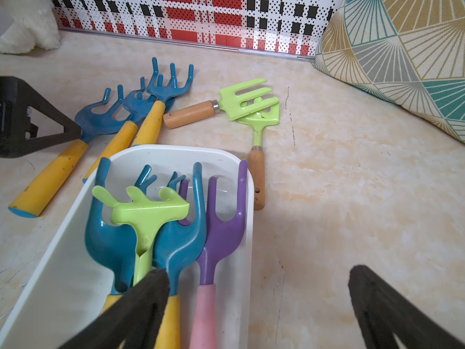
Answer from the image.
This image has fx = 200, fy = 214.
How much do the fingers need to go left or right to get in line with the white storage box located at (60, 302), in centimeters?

Best guess: 16.5 centimeters left.

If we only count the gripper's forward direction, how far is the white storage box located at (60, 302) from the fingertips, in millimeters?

Still 36 millimeters.

